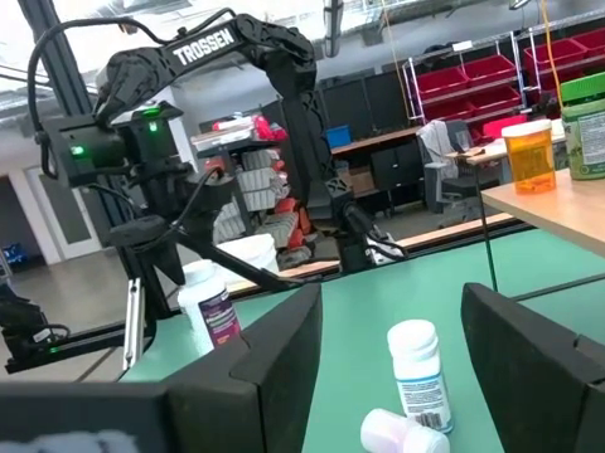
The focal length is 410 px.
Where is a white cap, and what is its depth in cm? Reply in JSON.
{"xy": [393, 434], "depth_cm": 29.9}
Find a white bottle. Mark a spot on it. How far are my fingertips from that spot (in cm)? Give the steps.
Where the fingertips would meet: at (391, 297), depth ≈ 10.9 cm
White bottle: at (414, 341), depth ≈ 31.7 cm
Ahead = object depth - fingertip depth = 31.7 - 10.9 = 20.8 cm
Right of the fingertips ≈ 3.8 cm
Down from the fingertips ≈ 7.0 cm
Distance = √(ahead² + right² + down²) = √(20.8² + 3.8² + 7.0²) = 22.3 cm
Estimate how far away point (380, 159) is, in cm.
370.2
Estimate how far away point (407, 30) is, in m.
4.350
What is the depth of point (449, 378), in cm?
39.5
